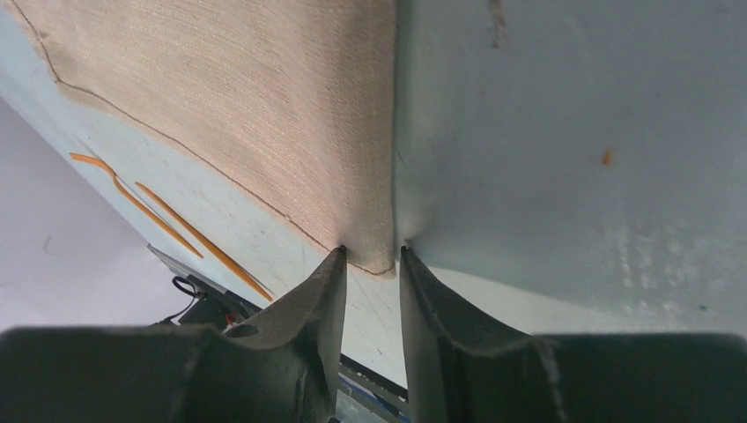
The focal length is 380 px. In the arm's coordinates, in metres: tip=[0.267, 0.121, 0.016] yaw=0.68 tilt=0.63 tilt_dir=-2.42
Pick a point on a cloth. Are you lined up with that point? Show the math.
Cloth: pixel (253, 79)
Spot straight below the gripper: (372, 254)
Error right in the image ≈ -0.049 m
Error up in the image ≈ 0.057 m
Image right, in the arm's axes = (cos(yaw), sin(yaw)) = (cos(0.68), sin(0.68)) = (0.778, 0.629)
Image up, in the arm's axes = (-sin(yaw), cos(yaw)) = (-0.629, 0.778)
Move = error right * image right + error up * image up = -0.049 * (0.778, 0.629) + 0.057 * (-0.629, 0.778) = (-0.074, 0.014) m
Target = tip + move = (0.267, 0.121) + (-0.074, 0.014) = (0.193, 0.135) m
Distance to move = sqrt((-0.074)^2 + 0.014^2) = 0.075 m
Lined up (within 0.02 m)? 0.075 >= 0.02, so no
